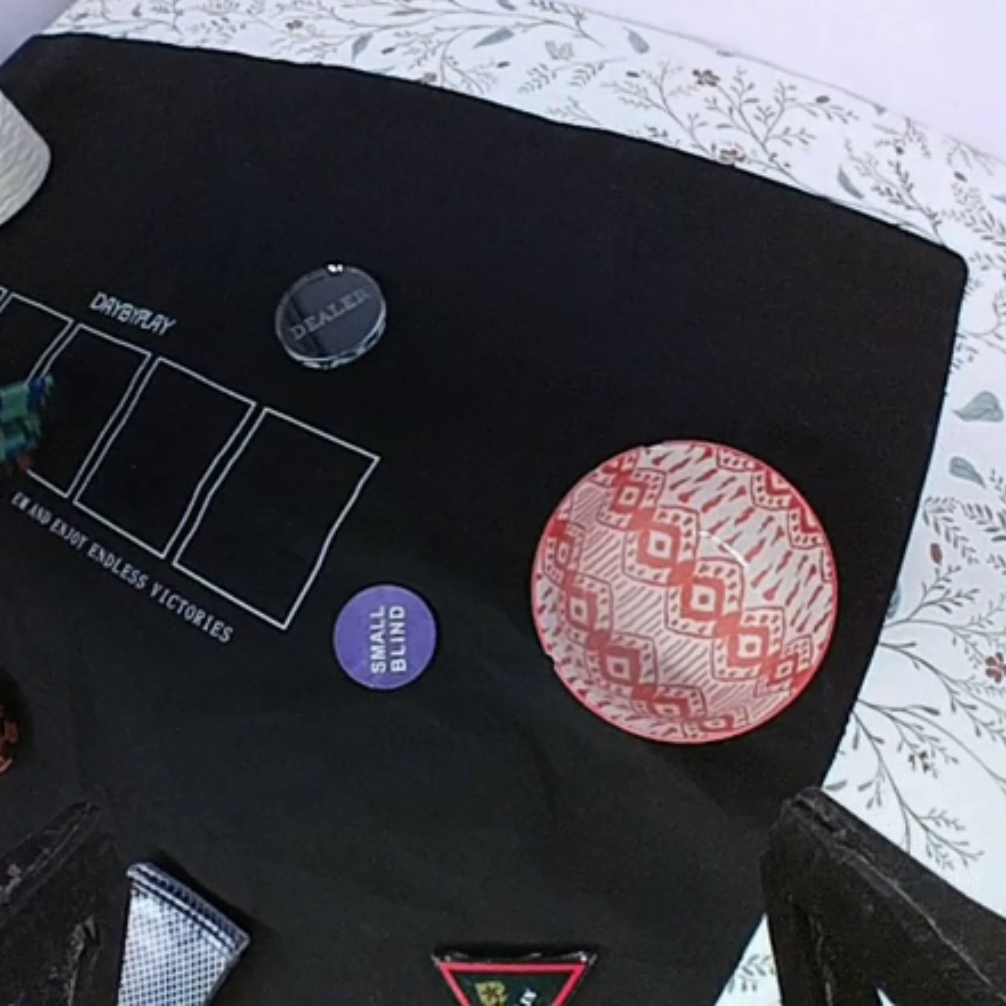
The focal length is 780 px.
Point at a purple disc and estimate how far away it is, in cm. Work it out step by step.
Pixel: (388, 623)
Opposite edges: (361, 684), (407, 592)
Size in the image = sqrt((407 - 361)^2 + (684 - 592)^2) = 103 px
Real size ≈ 4.6 cm
Depth = focal length * real size / size in the image = 780 * 4.6 / 103 = 34.8 cm
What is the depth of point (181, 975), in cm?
27.3
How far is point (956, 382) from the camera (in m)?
0.34
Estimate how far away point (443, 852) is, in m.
0.30
